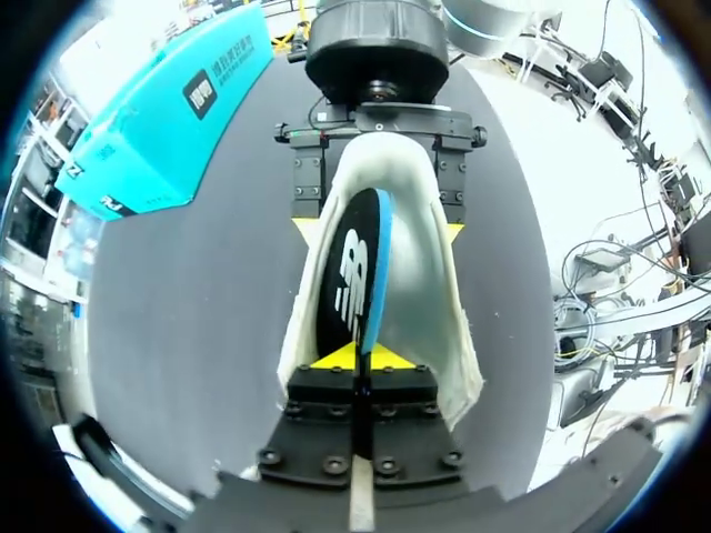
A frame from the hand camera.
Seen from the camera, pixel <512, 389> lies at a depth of 0.160 metres.
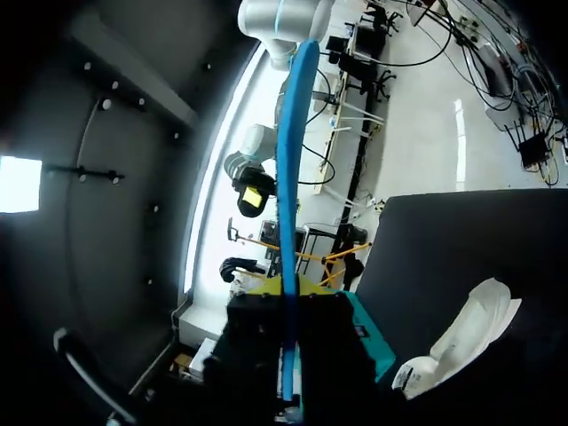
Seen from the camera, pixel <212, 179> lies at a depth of 3.178 metres.
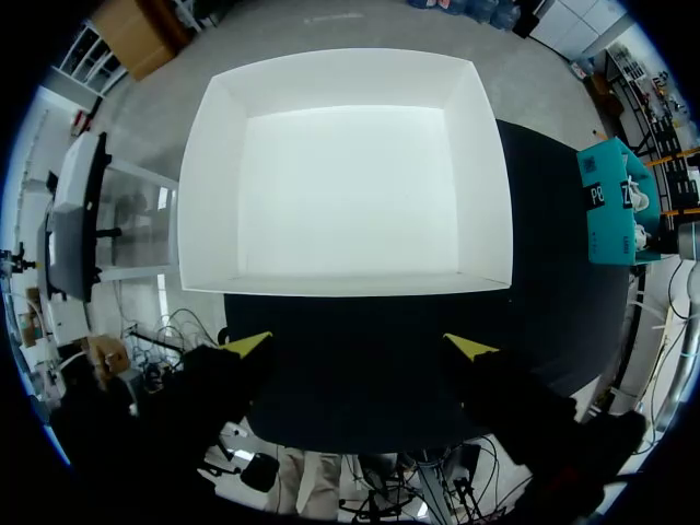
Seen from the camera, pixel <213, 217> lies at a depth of 0.283 metres.
